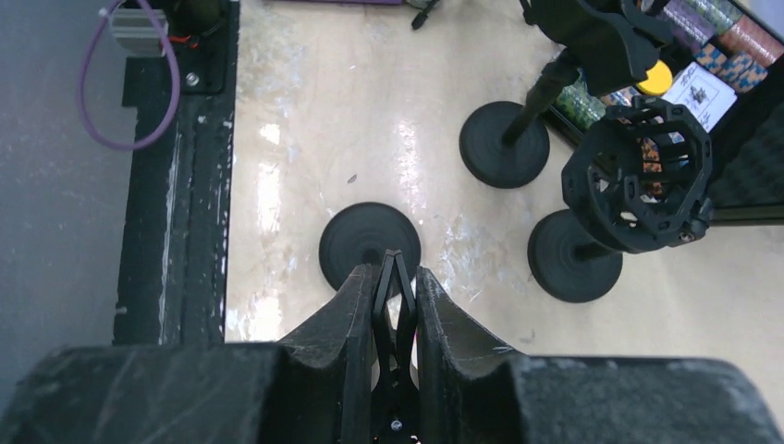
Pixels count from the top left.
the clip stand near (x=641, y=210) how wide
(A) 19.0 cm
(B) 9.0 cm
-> B
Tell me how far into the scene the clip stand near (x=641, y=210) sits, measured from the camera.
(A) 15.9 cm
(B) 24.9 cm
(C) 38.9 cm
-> B
